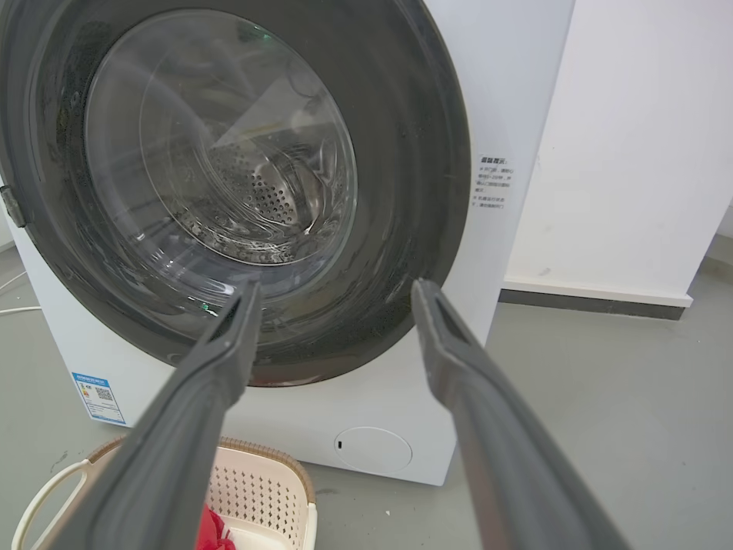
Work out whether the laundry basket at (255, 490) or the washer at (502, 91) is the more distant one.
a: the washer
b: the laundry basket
b
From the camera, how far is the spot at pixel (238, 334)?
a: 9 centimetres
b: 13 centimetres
a
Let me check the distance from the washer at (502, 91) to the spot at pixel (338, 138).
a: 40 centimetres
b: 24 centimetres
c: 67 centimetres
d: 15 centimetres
d
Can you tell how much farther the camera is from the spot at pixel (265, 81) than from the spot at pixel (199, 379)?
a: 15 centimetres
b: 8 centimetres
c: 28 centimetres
c
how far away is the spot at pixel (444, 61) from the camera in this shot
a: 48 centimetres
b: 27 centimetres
b
